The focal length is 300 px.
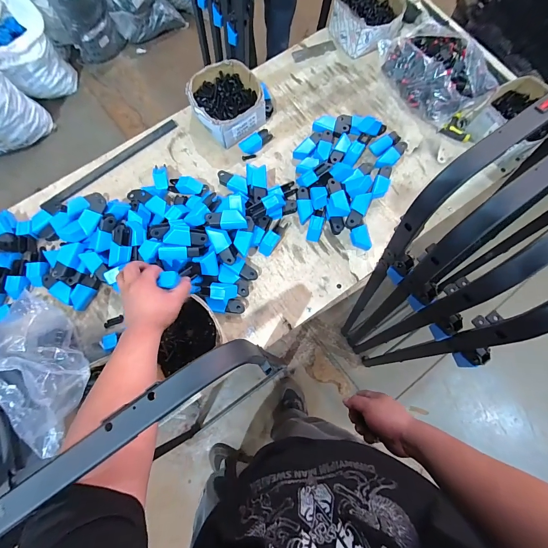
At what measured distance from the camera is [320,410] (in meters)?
1.331

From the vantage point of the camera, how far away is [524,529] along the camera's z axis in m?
0.315

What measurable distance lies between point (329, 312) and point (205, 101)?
3.338 ft

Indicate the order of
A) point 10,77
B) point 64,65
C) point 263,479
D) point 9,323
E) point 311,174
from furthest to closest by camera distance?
point 64,65, point 10,77, point 311,174, point 9,323, point 263,479

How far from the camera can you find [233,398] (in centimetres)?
134.9

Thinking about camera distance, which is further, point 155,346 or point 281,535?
point 155,346

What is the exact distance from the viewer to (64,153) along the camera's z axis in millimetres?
1763

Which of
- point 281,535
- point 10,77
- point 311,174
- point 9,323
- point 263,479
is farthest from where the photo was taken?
point 10,77

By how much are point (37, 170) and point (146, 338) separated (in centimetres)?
189.7

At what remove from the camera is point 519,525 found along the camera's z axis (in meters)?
0.320

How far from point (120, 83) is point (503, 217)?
221.1cm

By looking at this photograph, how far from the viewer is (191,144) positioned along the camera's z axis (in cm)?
76.3

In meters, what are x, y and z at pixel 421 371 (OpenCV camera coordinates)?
(0.668, 0.441, 1.350)

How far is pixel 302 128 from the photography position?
0.784m

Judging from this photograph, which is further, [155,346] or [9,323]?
[9,323]

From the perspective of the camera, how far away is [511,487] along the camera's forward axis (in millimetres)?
331

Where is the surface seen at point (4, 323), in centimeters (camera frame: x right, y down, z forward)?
(-47.5, 8.7, 52.7)

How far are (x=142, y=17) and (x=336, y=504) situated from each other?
8.447 ft

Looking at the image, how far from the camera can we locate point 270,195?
681mm

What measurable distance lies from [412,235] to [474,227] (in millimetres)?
91

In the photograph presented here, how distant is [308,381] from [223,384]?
1.278ft

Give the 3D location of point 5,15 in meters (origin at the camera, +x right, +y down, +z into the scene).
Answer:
(-1.495, -1.440, 1.660)

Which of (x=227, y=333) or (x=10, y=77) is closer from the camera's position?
(x=227, y=333)
